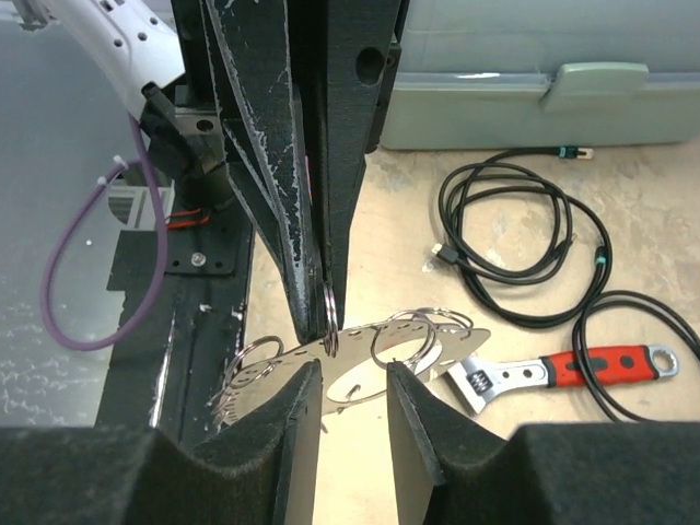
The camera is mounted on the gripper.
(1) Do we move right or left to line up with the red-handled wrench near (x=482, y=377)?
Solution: Looks like right.
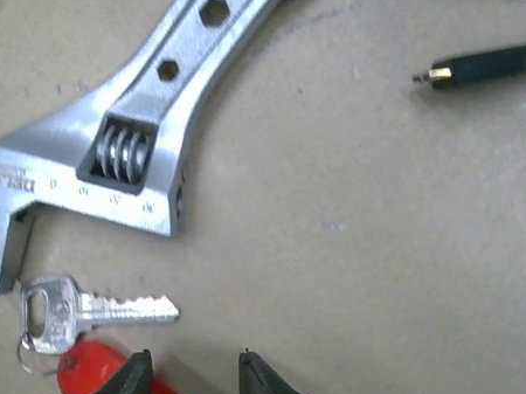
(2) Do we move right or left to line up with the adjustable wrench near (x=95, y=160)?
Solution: Looks like left.
